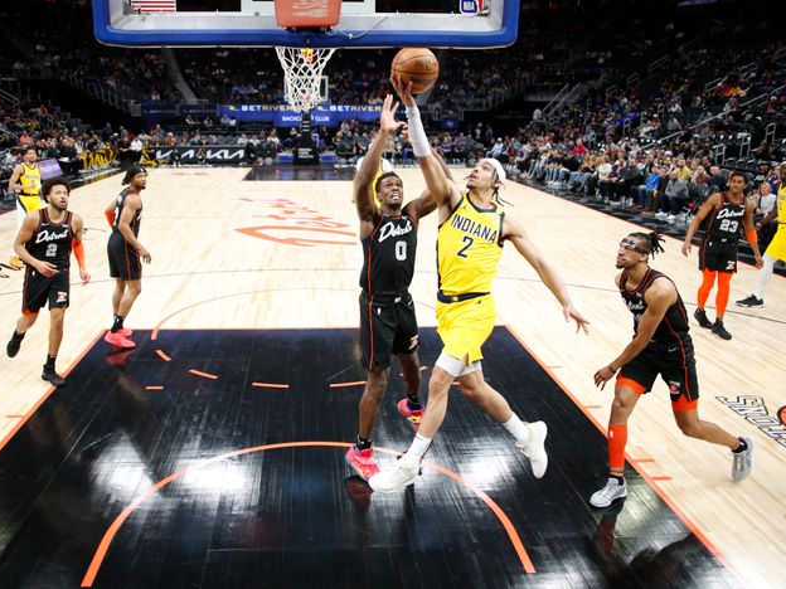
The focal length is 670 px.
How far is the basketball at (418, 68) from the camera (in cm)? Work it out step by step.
Opposite edges: (415, 47), (415, 96)
Real size ~ 27.6 cm
Apparent size = 96 - 47 = 49 px
Distance = focal length * real size / apparent size = 670 * 27.6 / 49 = 377.4 cm
